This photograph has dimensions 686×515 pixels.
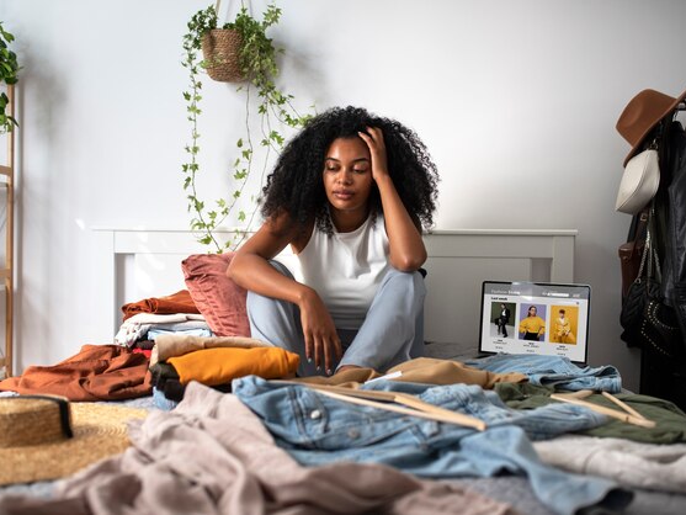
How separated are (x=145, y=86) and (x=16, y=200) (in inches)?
26.4

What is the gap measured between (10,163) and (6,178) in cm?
7

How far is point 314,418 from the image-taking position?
3.68 feet

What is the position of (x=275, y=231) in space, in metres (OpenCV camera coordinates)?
(-0.20, -0.08, 2.10)

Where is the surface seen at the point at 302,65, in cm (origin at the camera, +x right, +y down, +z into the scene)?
(-15, -71, 270)

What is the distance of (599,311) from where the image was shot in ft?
8.75

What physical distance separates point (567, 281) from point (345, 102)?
103cm

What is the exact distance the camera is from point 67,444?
42.9 inches

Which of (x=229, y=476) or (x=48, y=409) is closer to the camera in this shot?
(x=229, y=476)

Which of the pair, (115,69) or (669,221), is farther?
(115,69)

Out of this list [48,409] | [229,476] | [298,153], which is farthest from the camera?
[298,153]

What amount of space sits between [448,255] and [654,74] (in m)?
0.99

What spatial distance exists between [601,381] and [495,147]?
1.32 metres

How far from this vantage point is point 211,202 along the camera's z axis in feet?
8.93

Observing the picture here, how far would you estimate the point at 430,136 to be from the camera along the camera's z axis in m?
2.68

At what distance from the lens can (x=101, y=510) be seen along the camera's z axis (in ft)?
2.52

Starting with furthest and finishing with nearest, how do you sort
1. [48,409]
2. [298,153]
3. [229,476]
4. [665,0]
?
1. [665,0]
2. [298,153]
3. [48,409]
4. [229,476]

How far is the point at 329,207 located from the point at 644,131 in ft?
3.50

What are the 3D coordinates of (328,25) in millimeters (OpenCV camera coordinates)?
(-55, -862, 2687)

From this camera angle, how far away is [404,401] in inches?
47.2

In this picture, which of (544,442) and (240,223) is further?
(240,223)

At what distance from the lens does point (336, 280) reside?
207cm

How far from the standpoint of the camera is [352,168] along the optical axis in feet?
6.79
